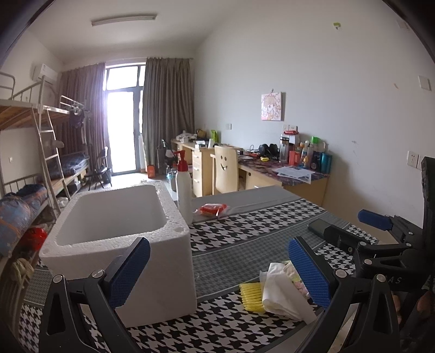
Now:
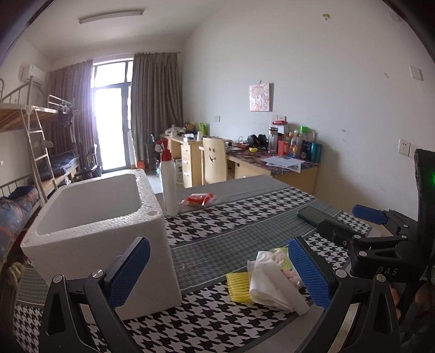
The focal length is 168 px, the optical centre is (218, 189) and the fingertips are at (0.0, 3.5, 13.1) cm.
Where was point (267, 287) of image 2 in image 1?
[279, 297]
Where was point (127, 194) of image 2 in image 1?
[147, 206]
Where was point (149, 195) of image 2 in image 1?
[173, 210]
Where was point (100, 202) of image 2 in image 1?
[118, 212]
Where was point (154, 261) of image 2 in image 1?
[175, 272]
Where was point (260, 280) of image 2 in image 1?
[272, 291]
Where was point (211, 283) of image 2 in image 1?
[225, 292]
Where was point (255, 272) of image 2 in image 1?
[268, 283]
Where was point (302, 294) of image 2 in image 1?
[310, 304]
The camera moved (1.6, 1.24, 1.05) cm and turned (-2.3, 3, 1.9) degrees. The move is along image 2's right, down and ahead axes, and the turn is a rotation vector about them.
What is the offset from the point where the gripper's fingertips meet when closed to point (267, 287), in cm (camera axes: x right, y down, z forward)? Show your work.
Match in image 1: (279, 297)
Lens distortion: too large to triangulate
Depth ≈ 20.6 cm
Right of the camera ≈ 7.1 cm
Down from the camera ≈ 14.2 cm
From the fingertips = (right, down, depth) − fingertips = (7.1, 14.2, 20.6) − (0.0, 3.5, 13.1) = (7.1, 10.7, 7.5) cm
If I closed now, would that point be between the fingertips? no
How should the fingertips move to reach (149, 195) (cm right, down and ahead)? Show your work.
Match in image 1: (173, 210)
Lens distortion: too large to triangulate
Depth ≈ 18.0 cm
Right of the camera ≈ -7.9 cm
Down from the camera ≈ 0.7 cm
From the fingertips = (right, down, depth) − fingertips = (-7.9, 0.7, 18.0) − (0.0, 3.5, 13.1) = (-7.9, -2.8, 4.9) cm
If I closed now, would that point be between the fingertips? no
